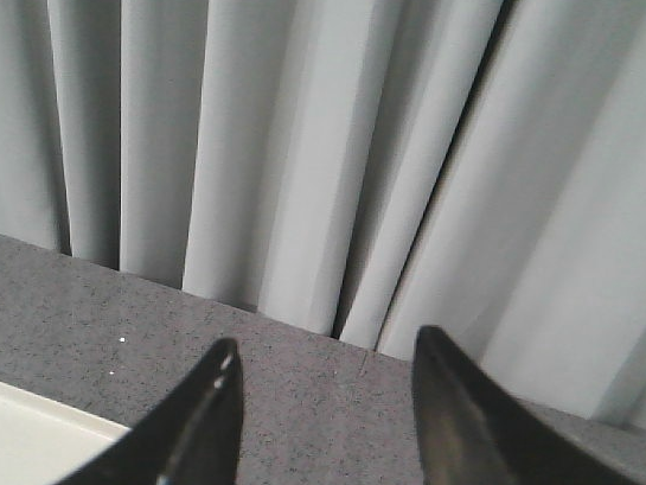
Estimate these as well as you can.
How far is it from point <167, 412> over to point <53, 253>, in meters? around 0.706 meters
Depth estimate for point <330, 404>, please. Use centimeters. around 58.6 centimeters
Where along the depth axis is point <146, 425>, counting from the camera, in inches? around 3.2 inches
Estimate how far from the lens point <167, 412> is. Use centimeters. around 8.5 centimeters
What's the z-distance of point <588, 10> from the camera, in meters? around 0.472 meters
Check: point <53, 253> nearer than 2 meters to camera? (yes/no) yes
